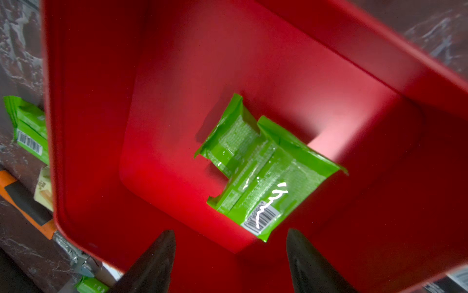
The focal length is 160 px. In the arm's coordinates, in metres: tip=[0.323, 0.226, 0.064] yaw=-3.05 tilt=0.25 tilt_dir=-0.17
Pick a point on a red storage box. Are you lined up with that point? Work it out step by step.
Red storage box: pixel (95, 142)
Going straight down, the gripper lands at: (238, 207)
Gap right in the image ~ -0.104 m
Gap up in the image ~ 0.039 m
Image right, in the arm's axes = (cos(yaw), sin(yaw)) = (cos(-3.05), sin(-3.05)) = (-0.996, -0.091)
Image up, in the arm's axes = (-sin(yaw), cos(yaw)) = (0.091, -0.996)
Move = gap right * image right + gap up * image up = -0.104 * (-0.996, -0.091) + 0.039 * (0.091, -0.996) = (0.107, -0.029) m
New position = tip + move = (0.323, 0.226) + (0.107, -0.029) = (0.430, 0.197) m
Distance to move = sqrt(0.107**2 + (-0.029)**2) = 0.111 m
Lined up (within 0.02 m)? 0.111 >= 0.02, so no
